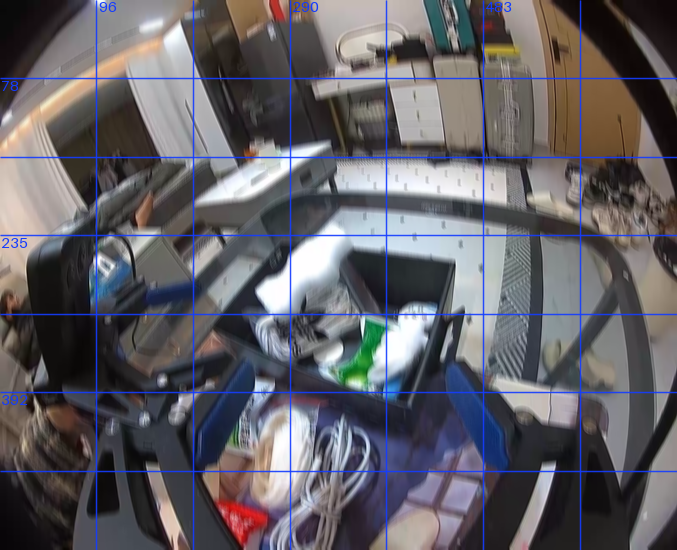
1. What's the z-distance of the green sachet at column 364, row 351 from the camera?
212 mm, roughly.
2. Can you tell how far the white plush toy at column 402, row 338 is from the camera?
Somewhere near 176 mm.
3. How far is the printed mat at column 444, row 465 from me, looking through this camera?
The depth is 149 mm.
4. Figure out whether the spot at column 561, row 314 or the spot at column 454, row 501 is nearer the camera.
The spot at column 454, row 501 is the nearer one.
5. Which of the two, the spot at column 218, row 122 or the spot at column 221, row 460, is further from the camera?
The spot at column 218, row 122 lies farther out.
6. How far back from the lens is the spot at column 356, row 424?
The depth is 187 mm.
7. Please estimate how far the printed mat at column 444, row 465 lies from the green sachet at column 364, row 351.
The distance is about 114 mm.
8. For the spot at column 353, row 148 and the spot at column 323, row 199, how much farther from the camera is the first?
The spot at column 353, row 148 is farther by 1601 mm.
